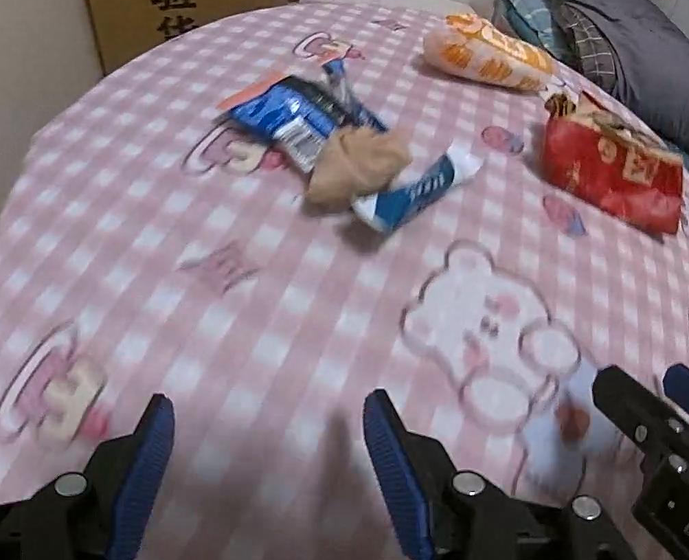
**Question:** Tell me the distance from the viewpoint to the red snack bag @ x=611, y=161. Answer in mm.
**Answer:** ~233mm.

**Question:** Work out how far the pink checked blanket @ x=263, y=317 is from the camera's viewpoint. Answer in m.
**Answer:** ~0.16m.

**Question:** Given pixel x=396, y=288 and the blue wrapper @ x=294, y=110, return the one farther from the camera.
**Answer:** The blue wrapper @ x=294, y=110.

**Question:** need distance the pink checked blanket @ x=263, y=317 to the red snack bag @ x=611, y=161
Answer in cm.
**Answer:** ~24cm.

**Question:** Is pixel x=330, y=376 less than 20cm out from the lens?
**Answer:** Yes.

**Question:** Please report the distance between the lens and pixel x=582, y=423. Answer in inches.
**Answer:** ~6in.

